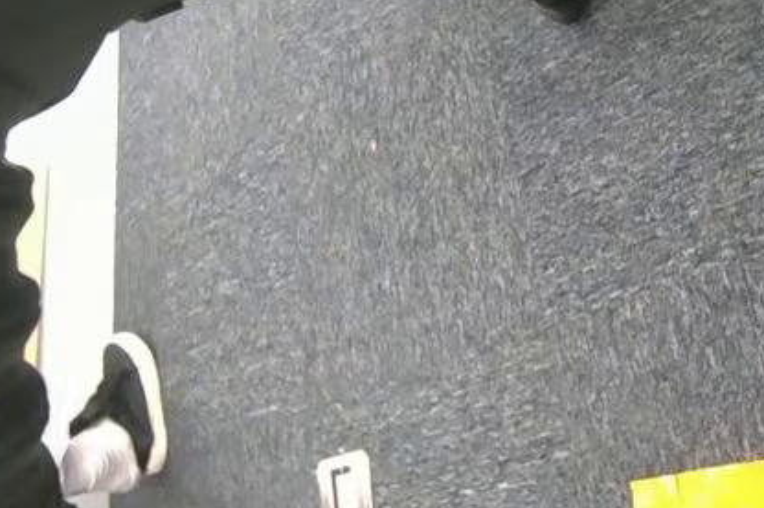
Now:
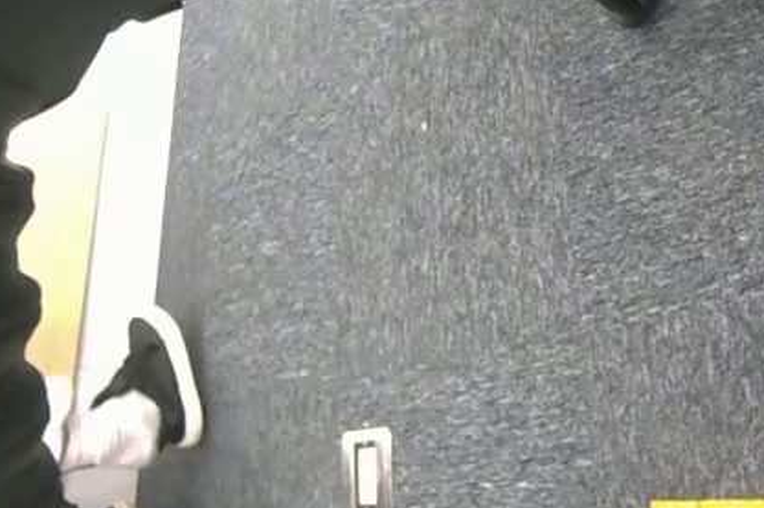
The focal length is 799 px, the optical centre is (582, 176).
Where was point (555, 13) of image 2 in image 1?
[492, 19]
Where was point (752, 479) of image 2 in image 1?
[725, 445]
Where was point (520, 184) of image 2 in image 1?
[474, 189]
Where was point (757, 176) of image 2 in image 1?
[701, 152]
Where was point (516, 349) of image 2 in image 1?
[485, 352]
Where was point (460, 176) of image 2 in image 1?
[413, 190]
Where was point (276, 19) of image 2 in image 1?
[215, 57]
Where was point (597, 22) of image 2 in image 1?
[534, 23]
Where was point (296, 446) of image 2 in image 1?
[272, 483]
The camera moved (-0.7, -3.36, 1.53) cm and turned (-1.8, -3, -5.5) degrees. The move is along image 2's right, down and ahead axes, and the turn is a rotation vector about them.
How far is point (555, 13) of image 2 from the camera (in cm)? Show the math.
Same point in image 1: (492, 19)
Lens distortion: small
Without the rotation = (492, 19) rotated by (1.8, 3, 5.5) degrees = (550, -12)
Shift in y = -12 − 13 = -25 px
Pixels from centre = -12 − 176 = -188 px
Depth = (focal length × move down − pixels from centre × move ahead) / shift = (799 × (-3.36) − (-188) × 1.53) / (-25) = (-2684.64 − (-287.64)) / (-25) = -2397 / (-25) = 95.9 cm
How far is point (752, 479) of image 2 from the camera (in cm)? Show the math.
Same point in image 1: (725, 445)
Lens distortion: small
Without the rotation = (725, 445) rotated by (1.8, 3, 5.5) degrees = (741, 434)
Shift in y = 434 − 479 = -45 px
Pixels from centre = 434 − 176 = 258 px
Depth = (focal length × move down − pixels from centre × move ahead) / shift = (799 × (-3.36) − 258 × 1.53) / (-45) = (-2684.64 − 394.74) / (-45) = -3079.38 / (-45) = 68.4 cm
